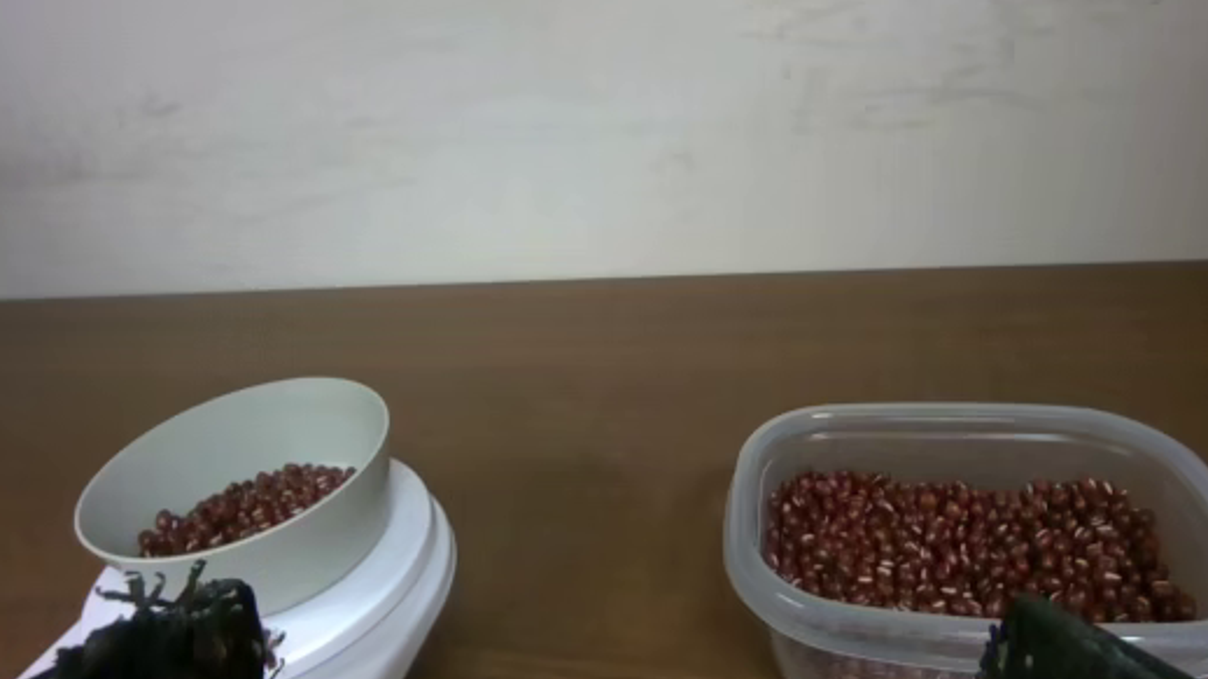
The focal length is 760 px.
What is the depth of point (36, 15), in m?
0.630
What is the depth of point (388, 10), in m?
0.581
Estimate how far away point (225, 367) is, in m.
0.586
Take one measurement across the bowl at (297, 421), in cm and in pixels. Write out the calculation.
True span ≈ 11.8 cm
Edge pixels: (82, 495), (388, 495)
Apparent span = 388 - 82 = 306 px
